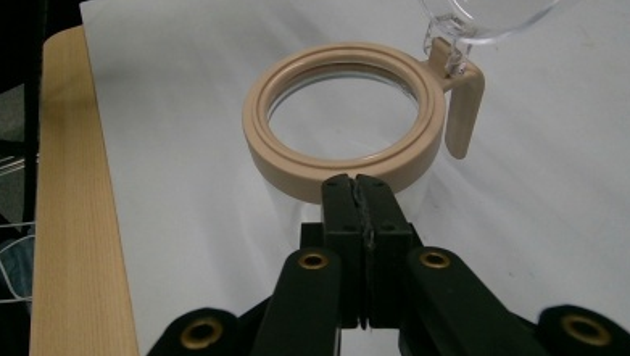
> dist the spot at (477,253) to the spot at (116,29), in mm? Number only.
395
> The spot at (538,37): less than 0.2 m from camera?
No.
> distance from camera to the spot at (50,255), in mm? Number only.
221
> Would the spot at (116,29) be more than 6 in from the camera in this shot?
Yes.
